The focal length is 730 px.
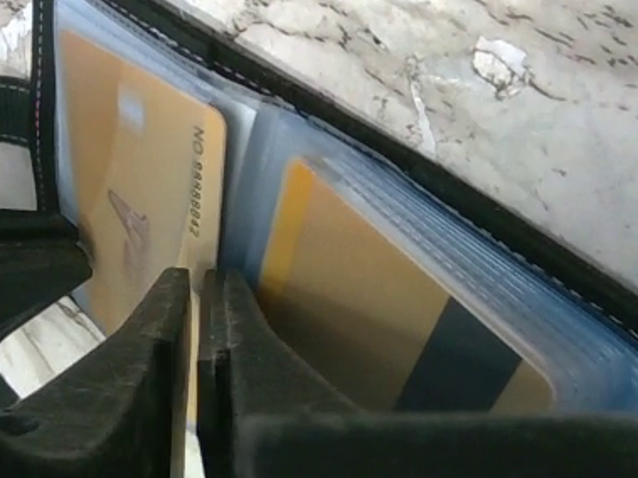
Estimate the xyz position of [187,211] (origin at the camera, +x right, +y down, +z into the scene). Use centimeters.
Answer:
(-2.8, -0.6, 15.0)

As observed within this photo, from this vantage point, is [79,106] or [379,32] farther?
[79,106]

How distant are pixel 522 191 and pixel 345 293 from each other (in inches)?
1.45

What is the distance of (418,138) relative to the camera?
0.116m

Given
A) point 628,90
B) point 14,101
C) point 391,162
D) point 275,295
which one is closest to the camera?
point 628,90

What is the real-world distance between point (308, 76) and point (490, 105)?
3.3 cm

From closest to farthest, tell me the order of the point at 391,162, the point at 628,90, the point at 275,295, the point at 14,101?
the point at 628,90 < the point at 391,162 < the point at 275,295 < the point at 14,101

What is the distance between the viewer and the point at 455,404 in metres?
0.123

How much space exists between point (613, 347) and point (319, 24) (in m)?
0.065

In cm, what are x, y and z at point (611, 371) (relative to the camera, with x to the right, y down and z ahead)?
(3.9, 1.8, 10.5)

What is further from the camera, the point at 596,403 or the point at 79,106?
the point at 79,106

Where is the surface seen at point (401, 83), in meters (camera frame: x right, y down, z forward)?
(0.012, -0.024, 0.113)

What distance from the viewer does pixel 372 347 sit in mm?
131

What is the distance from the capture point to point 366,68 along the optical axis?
0.116 metres

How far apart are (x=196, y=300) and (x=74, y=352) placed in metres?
0.105

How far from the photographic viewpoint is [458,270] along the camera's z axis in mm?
114

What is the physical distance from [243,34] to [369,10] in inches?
1.10

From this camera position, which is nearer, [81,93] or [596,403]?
[596,403]

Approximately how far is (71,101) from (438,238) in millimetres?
95

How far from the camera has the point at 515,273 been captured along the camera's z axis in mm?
110

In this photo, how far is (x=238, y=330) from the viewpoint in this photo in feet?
0.348

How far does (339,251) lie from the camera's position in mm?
128

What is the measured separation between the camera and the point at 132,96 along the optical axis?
147mm
